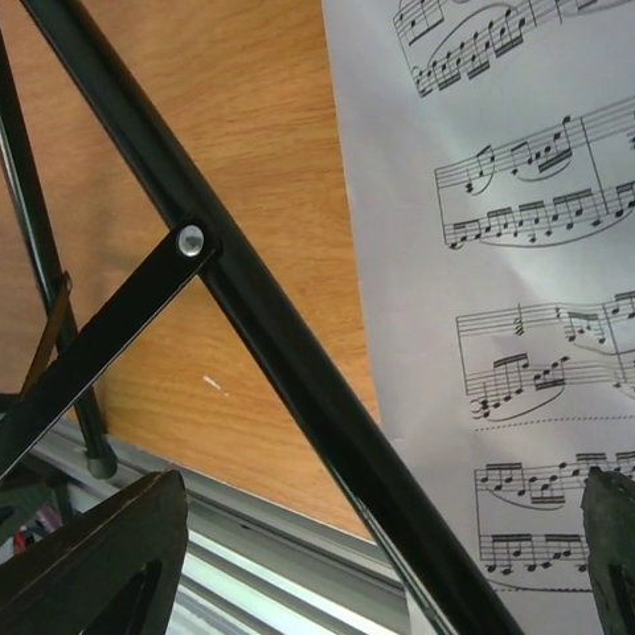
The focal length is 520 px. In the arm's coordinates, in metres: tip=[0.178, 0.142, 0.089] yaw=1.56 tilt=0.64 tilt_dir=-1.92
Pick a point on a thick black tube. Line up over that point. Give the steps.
Thick black tube: at (353, 449)
Spot straight below the gripper: (388, 494)
Offset right in the image ≈ -0.008 m
Offset up in the image ≈ 0.008 m
Image right, in the arm's axes = (cos(yaw), sin(yaw)) = (cos(1.56), sin(1.56)) = (0.011, 1.000)
Image up, in the arm's axes = (-sin(yaw), cos(yaw)) = (-1.000, 0.011)
Move = offset right × image right + offset up × image up = -0.008 × (0.011, 1.000) + 0.008 × (-1.000, 0.011) = (-0.008, -0.008) m
New position = tip + move = (0.178, 0.142) + (-0.008, -0.008) = (0.170, 0.134) m
Distance to move = √((-0.008)² + (-0.008)²) = 0.011 m
Lined up before the move (within 0.02 m)? 0.011 < 0.02, so yes
